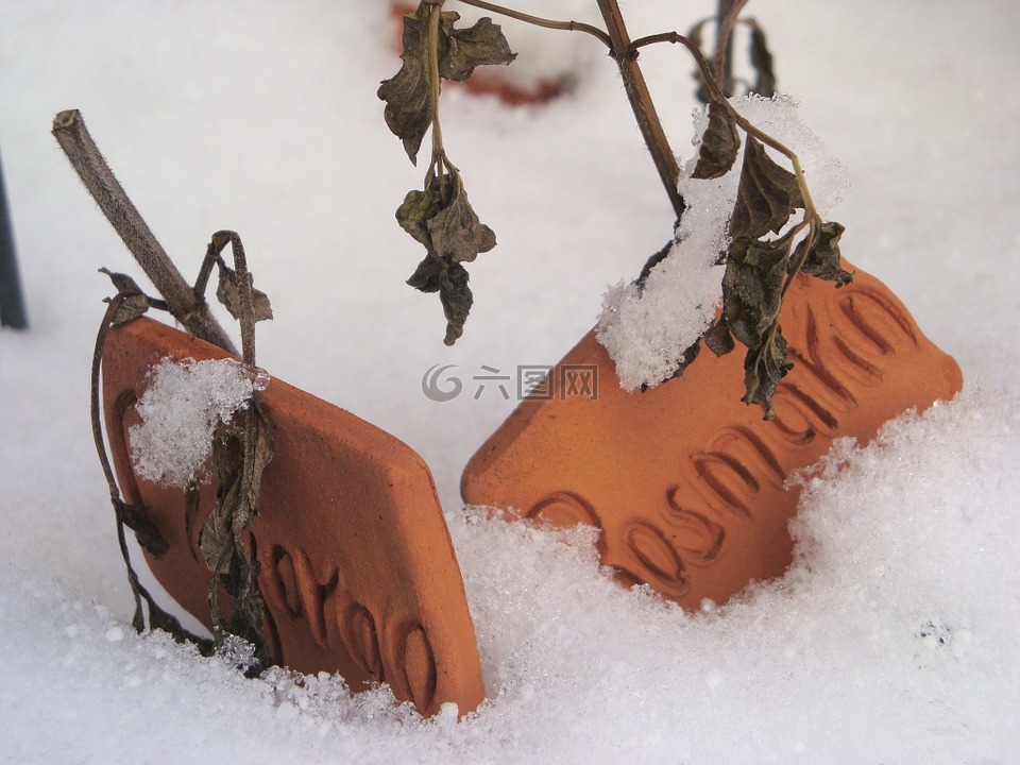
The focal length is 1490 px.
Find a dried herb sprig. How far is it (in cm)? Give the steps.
Position in the image: (238, 470)
Opposite edges: (235, 234), (248, 670)
Span in the image = sqrt((248 - 235)^2 + (670 - 234)^2) = 436 px
True span ≈ 7.2 cm
Distance = focal length * true span / span in the image = 1490 * 7.2 / 436 = 24.6 cm
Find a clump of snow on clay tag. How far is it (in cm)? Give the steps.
Position in the image: (699, 247)
Opposite edges: (616, 372), (797, 115)
Span in the image = sqrt((797 - 616)^2 + (372 - 115)^2) = 314 px
True span ≈ 5.4 cm
Distance = focal length * true span / span in the image = 1490 * 5.4 / 314 = 25.6 cm
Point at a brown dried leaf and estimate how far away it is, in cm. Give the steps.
Position in the image: (410, 89)
Opposite edges: (411, 162), (420, 6)
Span in the image = sqrt((420 - 411)^2 + (162 - 6)^2) = 156 px
True span ≈ 2.4 cm
Distance = focal length * true span / span in the image = 1490 * 2.4 / 156 = 22.9 cm
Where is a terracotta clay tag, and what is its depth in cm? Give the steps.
Position in the image: (709, 440)
Opposite edges: (475, 504), (947, 355)
Span in the image = sqrt((947 - 475)^2 + (504 - 355)^2) = 495 px
True span ≈ 9.0 cm
Distance = focal length * true span / span in the image = 1490 * 9.0 / 495 = 27.1 cm
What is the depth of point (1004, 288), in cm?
35.9
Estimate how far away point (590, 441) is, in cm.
26.7
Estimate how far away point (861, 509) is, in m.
0.271
